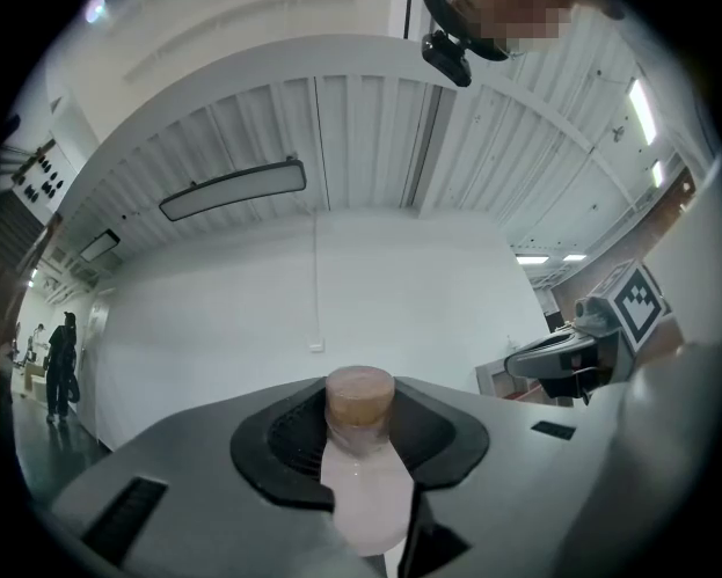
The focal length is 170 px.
What depth does the camera see pixel (429, 312) at? I need it in m.
1.17 meters
For this image, determine the depth of pixel (478, 280). I need it in m.
1.31 meters
Pixel (308, 168) is how far from the camera? I need it in m.
1.22 meters
What depth would a depth sensor at the camera report for pixel (481, 266)? I need it in m.
1.38 meters
From the camera's point of view, is pixel (283, 273) more than 0.5 meters away?
yes
Tell me how far into the scene pixel (411, 155) sits, measured from the camera. I need it in m.
1.22 meters
What distance is pixel (337, 253) from the camera at? I need it in m.
1.38 meters
Work out how far pixel (478, 280) is from pixel (481, 266). I need it in m.
0.18 meters
